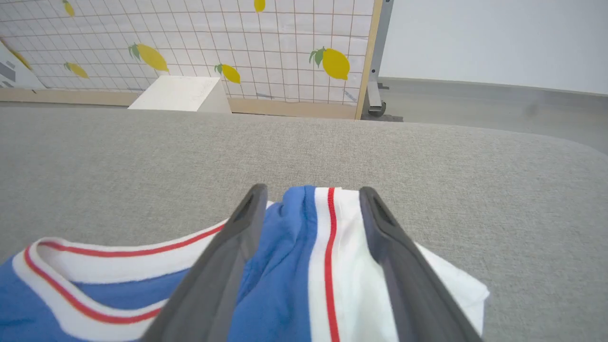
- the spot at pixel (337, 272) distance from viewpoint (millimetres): 145
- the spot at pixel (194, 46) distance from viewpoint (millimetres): 700
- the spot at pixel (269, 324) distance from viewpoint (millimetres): 129
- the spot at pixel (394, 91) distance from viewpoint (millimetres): 922
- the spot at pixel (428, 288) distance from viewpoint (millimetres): 62
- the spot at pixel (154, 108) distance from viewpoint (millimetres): 670
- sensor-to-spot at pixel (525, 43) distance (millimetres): 724
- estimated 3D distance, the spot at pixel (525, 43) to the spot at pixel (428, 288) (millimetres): 1038
